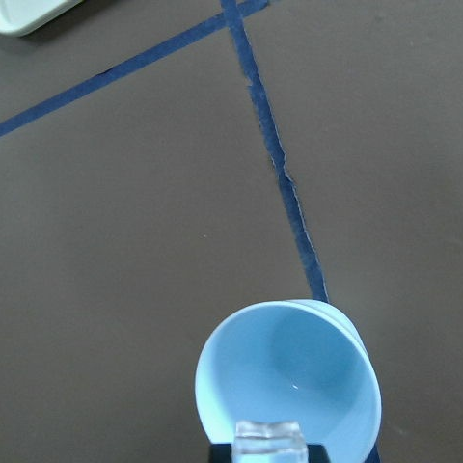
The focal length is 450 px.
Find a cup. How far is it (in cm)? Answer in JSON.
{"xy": [283, 361], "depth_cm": 24.8}
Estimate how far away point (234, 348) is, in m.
0.211
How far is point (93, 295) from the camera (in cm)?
30.8
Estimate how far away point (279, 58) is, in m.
0.270
